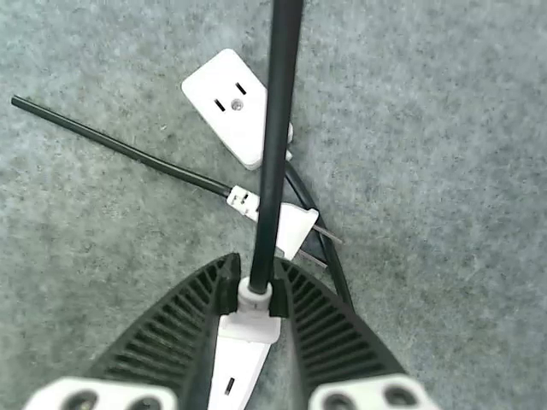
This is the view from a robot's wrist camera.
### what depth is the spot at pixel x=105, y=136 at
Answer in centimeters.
Roughly 20.2 cm

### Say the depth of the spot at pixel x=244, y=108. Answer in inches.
Roughly 7.0 in

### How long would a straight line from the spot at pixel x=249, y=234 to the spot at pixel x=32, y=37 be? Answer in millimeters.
Roughly 170 mm

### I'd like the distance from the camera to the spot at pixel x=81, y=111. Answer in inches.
Roughly 8.2 in

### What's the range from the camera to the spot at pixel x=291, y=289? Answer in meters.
Roughly 0.112 m

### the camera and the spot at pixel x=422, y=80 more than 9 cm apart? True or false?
True

